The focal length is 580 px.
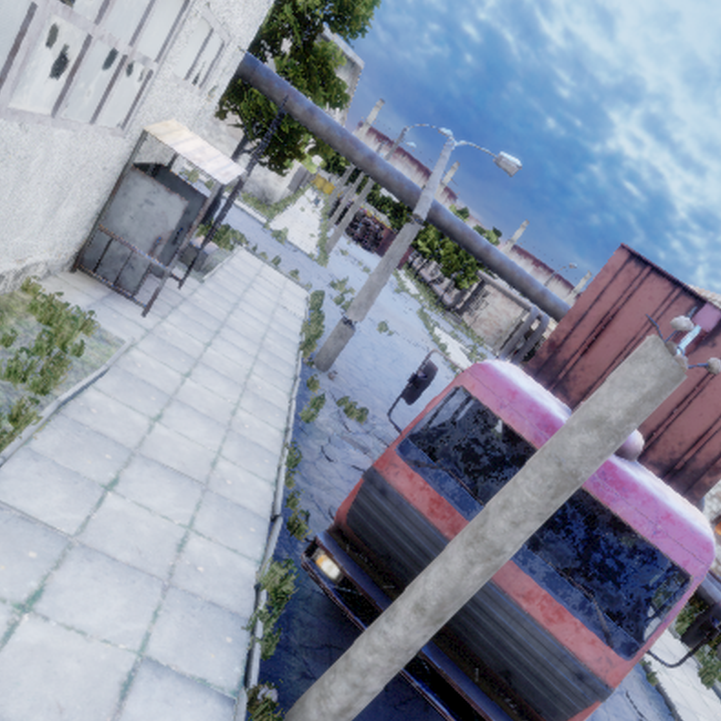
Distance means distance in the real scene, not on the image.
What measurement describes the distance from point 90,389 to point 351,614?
5090 mm

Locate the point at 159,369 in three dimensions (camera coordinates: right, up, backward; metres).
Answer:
(-3.37, -0.22, -10.20)

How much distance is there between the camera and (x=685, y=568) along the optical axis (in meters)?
4.72

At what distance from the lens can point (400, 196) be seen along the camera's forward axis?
54.5 feet

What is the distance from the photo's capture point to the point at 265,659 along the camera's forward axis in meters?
5.77

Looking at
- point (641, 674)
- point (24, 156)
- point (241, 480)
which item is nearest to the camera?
point (24, 156)

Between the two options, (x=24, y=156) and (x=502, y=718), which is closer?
(x=502, y=718)

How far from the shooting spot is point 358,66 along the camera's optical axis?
35733 millimetres

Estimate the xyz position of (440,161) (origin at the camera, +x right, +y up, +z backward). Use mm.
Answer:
(2352, 5552, -17192)

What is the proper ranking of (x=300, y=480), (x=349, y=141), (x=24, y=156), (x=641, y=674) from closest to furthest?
1. (x=24, y=156)
2. (x=300, y=480)
3. (x=641, y=674)
4. (x=349, y=141)

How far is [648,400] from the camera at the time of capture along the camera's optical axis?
3840 mm

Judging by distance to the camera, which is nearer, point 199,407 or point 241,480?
point 241,480

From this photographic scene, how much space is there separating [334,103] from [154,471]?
53.0 feet

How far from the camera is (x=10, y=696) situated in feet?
13.6

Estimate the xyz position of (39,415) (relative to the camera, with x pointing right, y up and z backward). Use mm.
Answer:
(-3701, -681, -7007)

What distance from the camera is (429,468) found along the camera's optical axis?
5545 mm

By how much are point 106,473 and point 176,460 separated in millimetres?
1152

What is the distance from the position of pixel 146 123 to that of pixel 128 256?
7.65 ft

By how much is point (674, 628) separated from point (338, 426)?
1084 centimetres

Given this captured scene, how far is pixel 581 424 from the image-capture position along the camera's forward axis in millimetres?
4022

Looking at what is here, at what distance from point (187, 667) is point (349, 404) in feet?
29.0

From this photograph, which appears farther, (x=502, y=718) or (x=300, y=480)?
(x=300, y=480)

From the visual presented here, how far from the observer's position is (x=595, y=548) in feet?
19.9
